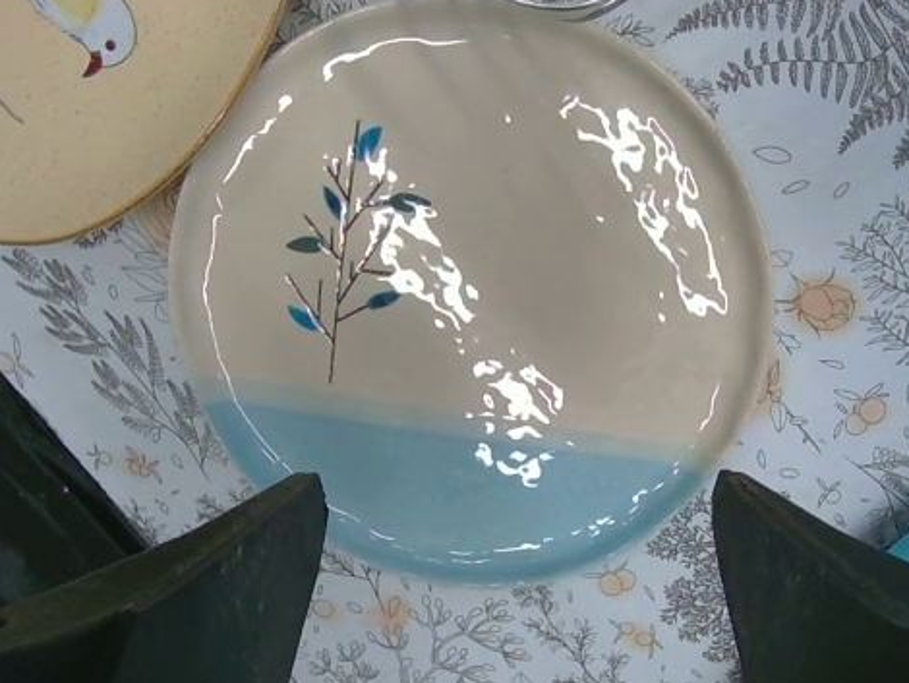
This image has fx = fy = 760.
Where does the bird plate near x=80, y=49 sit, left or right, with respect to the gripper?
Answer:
left
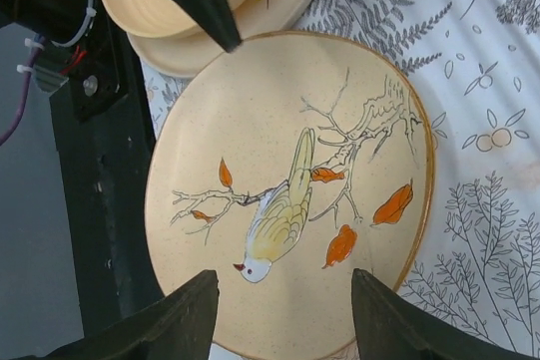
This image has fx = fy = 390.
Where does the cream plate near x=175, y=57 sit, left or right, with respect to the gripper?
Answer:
left
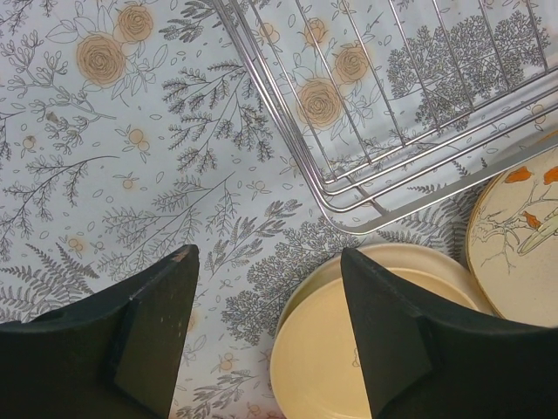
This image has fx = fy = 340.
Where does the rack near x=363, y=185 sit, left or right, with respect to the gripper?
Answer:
right
